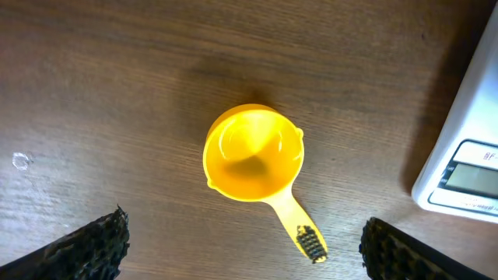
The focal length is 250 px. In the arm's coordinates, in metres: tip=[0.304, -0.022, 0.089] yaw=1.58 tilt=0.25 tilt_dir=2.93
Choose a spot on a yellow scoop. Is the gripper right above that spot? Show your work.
Yellow scoop: pixel (253, 156)
Spot straight below the gripper: (241, 157)
Offset right in the image ≈ 0.009 m
Offset up in the image ≈ 0.001 m
Image right, in the arm's axes = (cos(yaw), sin(yaw)) = (cos(1.58), sin(1.58)) = (-0.009, 1.000)
Image up, in the arm's axes = (-sin(yaw), cos(yaw)) = (-1.000, -0.009)
Move = offset right × image right + offset up × image up = 0.009 × (-0.009, 1.000) + 0.001 × (-1.000, -0.009) = (-0.001, 0.009) m
Goal = tip + move = (0.304, -0.022) + (-0.001, 0.009) = (0.303, -0.013) m
Distance to move = √((-0.001)² + 0.009²) = 0.009 m
Lined up (within 0.02 m)? 0.009 < 0.02, so yes
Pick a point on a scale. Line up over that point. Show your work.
Scale: pixel (455, 187)
Spot straight below the gripper: (241, 157)
Offset right in the image ≈ 0.165 m
Offset up in the image ≈ -0.022 m
Image right, in the arm's axes = (cos(yaw), sin(yaw)) = (cos(1.58), sin(1.58)) = (-0.009, 1.000)
Image up, in the arm's axes = (-sin(yaw), cos(yaw)) = (-1.000, -0.009)
Move = offset right × image right + offset up × image up = 0.165 × (-0.009, 1.000) + (-0.022) × (-1.000, -0.009) = (0.021, 0.165) m
Goal = tip + move = (0.304, -0.022) + (0.021, 0.165) = (0.325, 0.143) m
Distance to move = √(0.021² + 0.165²) = 0.166 m
Lined up before the move (within 0.02 m)? 0.166 ≥ 0.02, so no
